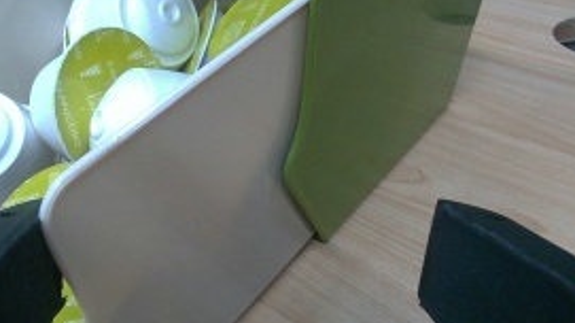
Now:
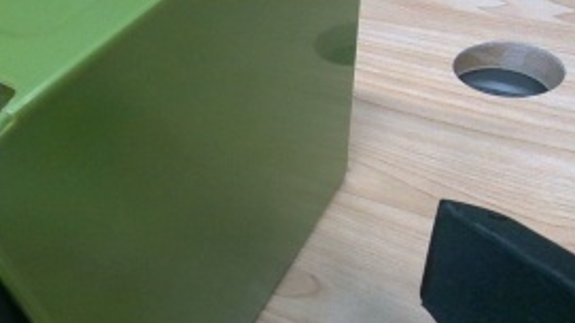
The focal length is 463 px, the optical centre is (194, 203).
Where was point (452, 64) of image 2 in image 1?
[552, 31]
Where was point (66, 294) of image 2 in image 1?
[323, 65]
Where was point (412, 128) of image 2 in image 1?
[511, 75]
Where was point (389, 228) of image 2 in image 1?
[486, 143]
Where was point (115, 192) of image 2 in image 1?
[360, 8]
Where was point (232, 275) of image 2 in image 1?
[376, 132]
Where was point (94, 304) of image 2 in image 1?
[327, 85]
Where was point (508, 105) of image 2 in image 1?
out of view
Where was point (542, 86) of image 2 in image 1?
out of view
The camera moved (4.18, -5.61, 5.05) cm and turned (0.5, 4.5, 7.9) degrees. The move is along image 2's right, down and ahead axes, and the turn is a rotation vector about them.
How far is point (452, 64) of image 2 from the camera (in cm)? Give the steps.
In image 1: (552, 31)
Lens distortion: small
Without the rotation = (552, 31) rotated by (-0.5, -4.5, -7.9) degrees = (472, 2)
Parallax in y = 2 − 64 = -62 px
Pixels from centre = 2 − 203 = -201 px
Depth = (focal length × move down − pixels from centre × move ahead) / parallax = (463 × (-5.61) − (-201) × 5.05) / (-62) = (-2597.43 − (-1015.05)) / (-62) = -1582.38 / (-62) = 25.5 cm
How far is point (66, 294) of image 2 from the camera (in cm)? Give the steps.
In image 1: (323, 65)
Lens distortion: small
Without the rotation = (323, 65) rotated by (-0.5, -4.5, -7.9) degrees = (265, 58)
Parallax in y = 58 − 294 = -236 px
Pixels from centre = 58 − 203 = -145 px
Depth = (focal length × move down − pixels from centre × move ahead) / parallax = (463 × (-5.61) − (-145) × 5.05) / (-236) = (-2597.43 − (-732.25)) / (-236) = -1865.18 / (-236) = 7.9 cm
